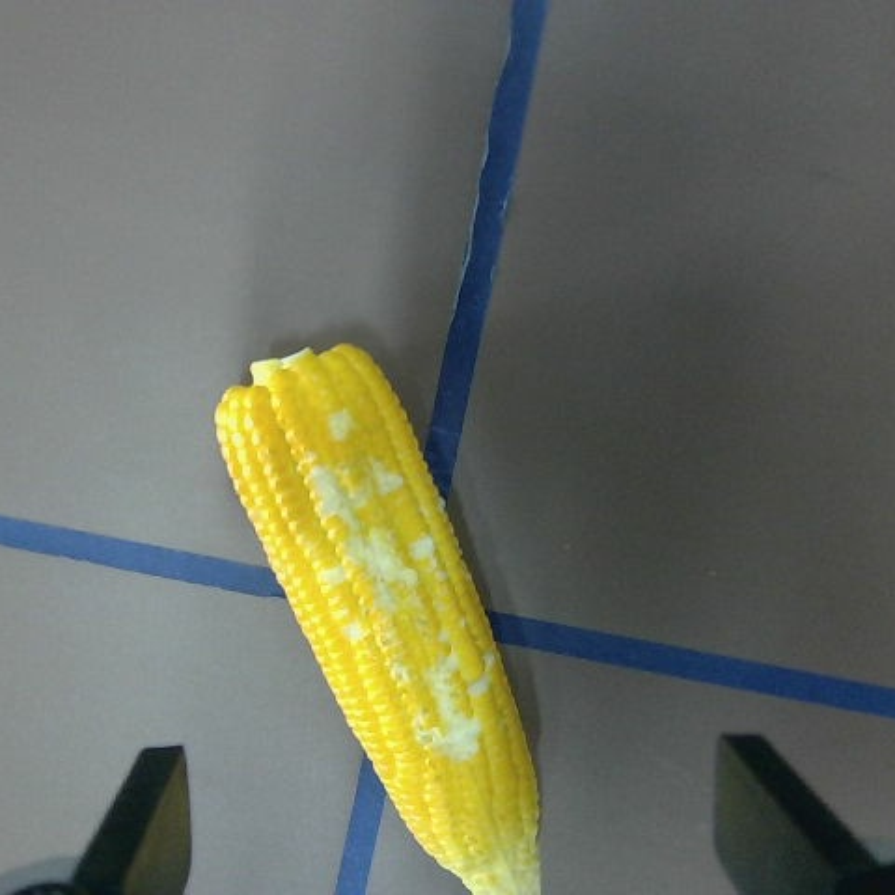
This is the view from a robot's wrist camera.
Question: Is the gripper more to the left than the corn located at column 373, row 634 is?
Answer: Nope.

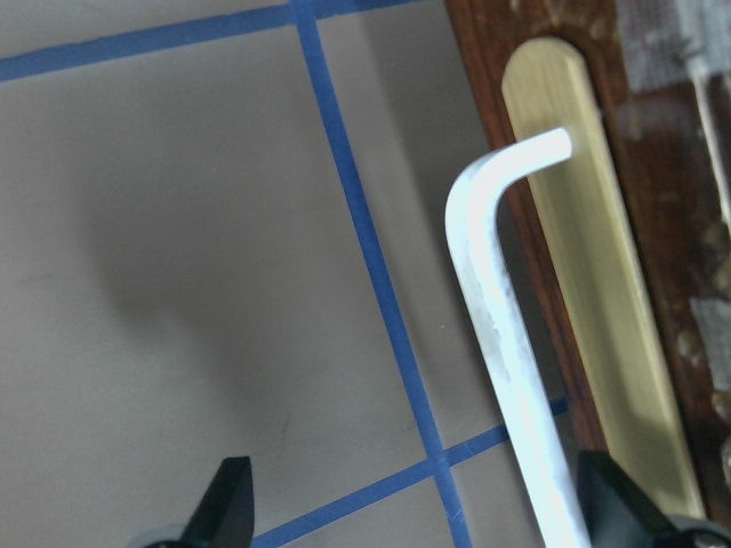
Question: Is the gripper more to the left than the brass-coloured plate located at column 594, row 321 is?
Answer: Yep.

